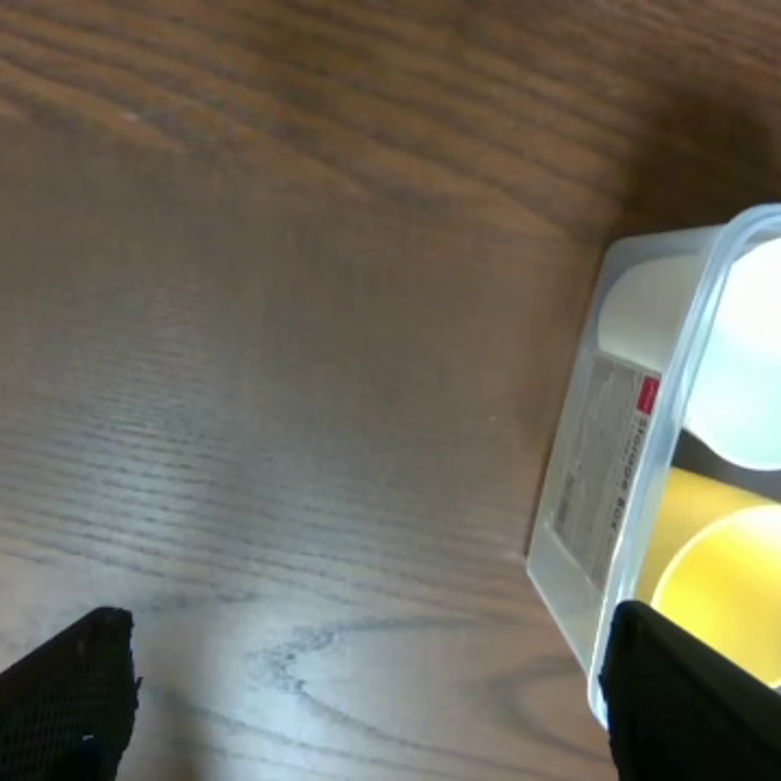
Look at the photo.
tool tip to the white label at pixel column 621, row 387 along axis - 6 in
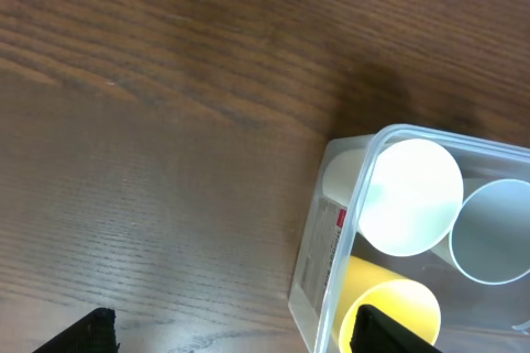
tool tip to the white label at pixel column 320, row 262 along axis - 7 in
